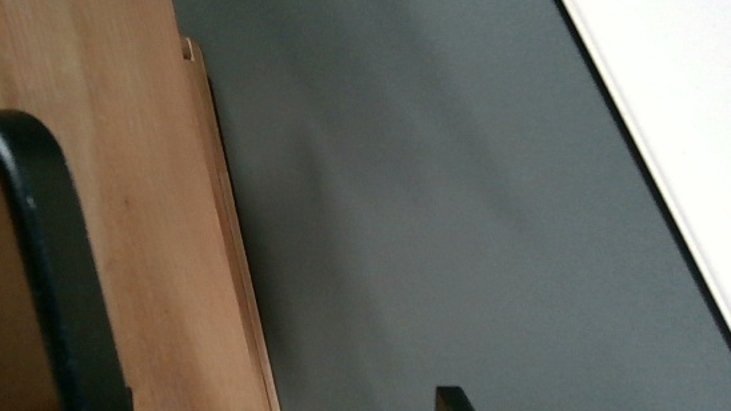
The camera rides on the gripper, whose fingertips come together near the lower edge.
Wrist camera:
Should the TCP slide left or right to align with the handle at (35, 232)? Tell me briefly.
Hmm, left.
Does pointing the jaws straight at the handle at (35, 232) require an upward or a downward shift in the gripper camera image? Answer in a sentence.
The gripper should go up.
